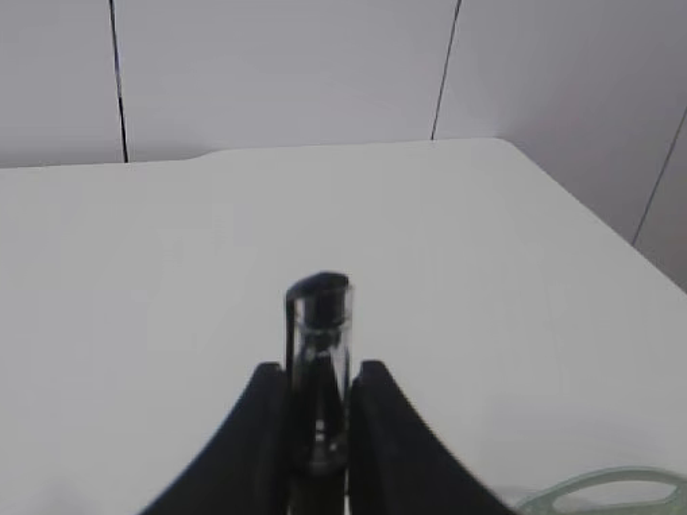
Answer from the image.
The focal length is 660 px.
how far is the pen @ [317, 368] from the spot at [649, 74] in real life 92.9 cm.
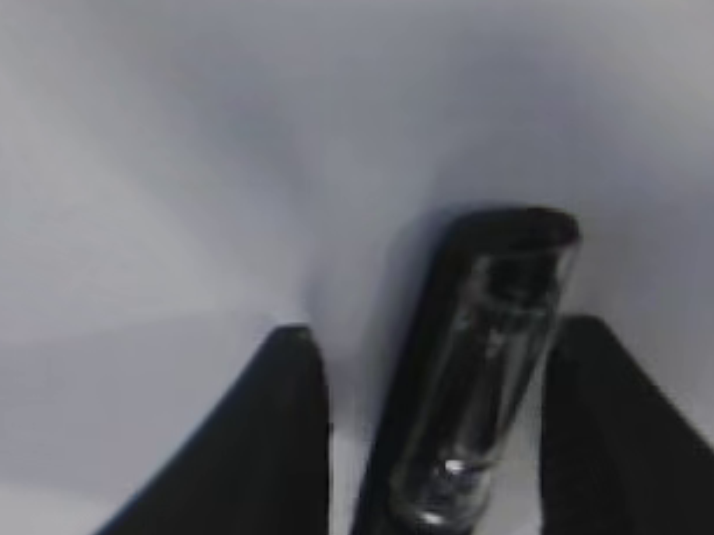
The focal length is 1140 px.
how far is the pen @ [481, 374] from the spot at [600, 372] in real life 1.5 cm.
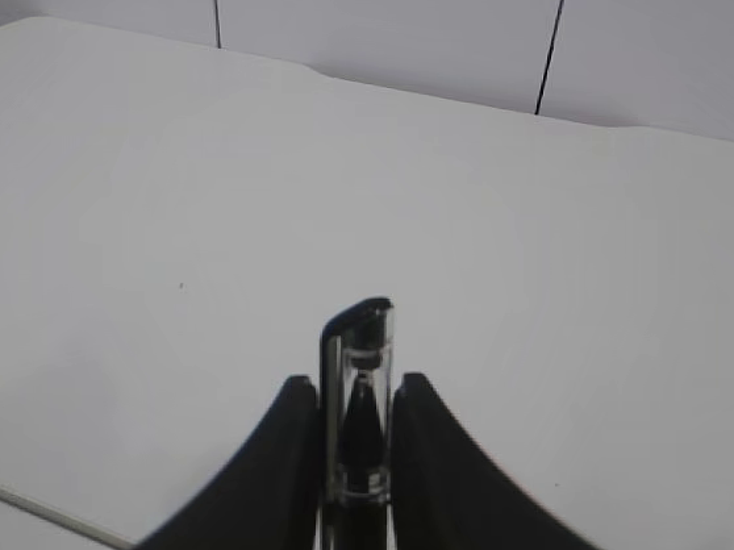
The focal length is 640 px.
how far is the spot at [638, 44] from the capped pen @ [358, 413] in real life 62.5 cm.
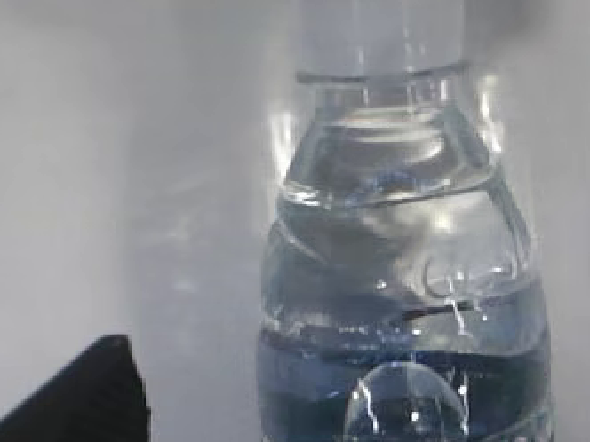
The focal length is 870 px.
how far is the spot at [404, 325] from the bottle @ [409, 368] in real life 0.8 cm.
